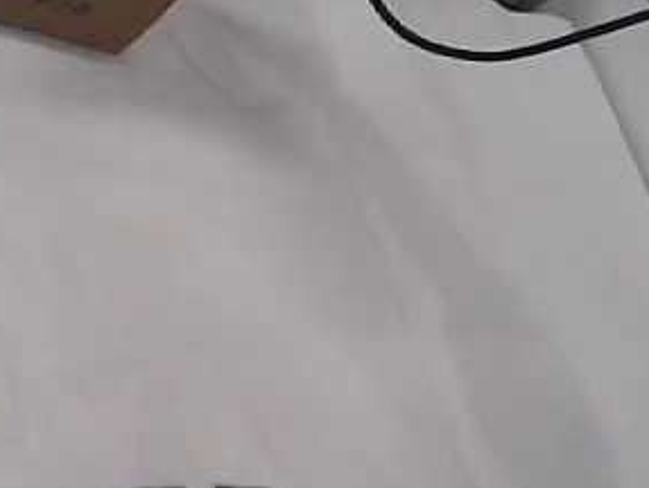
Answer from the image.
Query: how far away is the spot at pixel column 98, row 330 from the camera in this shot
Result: Close to 43.9 cm.
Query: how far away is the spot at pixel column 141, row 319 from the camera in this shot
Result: Close to 45.9 cm.
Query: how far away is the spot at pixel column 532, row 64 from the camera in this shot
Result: Close to 88.5 cm.
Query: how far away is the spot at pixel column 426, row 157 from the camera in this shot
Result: Close to 70.1 cm.
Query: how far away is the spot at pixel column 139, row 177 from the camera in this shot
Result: Close to 50.2 cm.
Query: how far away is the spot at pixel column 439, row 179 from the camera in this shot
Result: Close to 70.0 cm.
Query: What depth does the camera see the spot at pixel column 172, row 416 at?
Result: The depth is 44.6 cm.
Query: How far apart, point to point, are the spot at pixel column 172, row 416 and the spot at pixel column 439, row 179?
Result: Looks like 30.6 cm.
